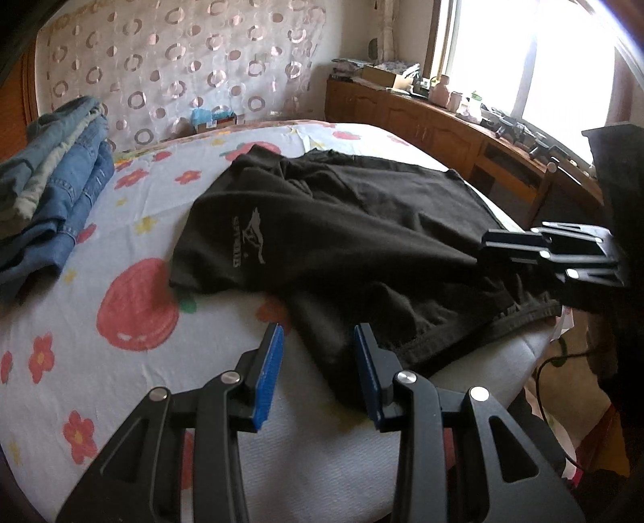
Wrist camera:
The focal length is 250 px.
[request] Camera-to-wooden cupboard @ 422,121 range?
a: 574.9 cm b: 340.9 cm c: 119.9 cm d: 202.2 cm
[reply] c
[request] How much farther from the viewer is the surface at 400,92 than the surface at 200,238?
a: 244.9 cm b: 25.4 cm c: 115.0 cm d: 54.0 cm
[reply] c
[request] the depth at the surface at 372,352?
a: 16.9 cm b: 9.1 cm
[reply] b
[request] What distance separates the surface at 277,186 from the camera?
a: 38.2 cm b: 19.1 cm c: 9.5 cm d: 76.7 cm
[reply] b
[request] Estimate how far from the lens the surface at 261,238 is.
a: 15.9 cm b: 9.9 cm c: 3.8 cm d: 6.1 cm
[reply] a
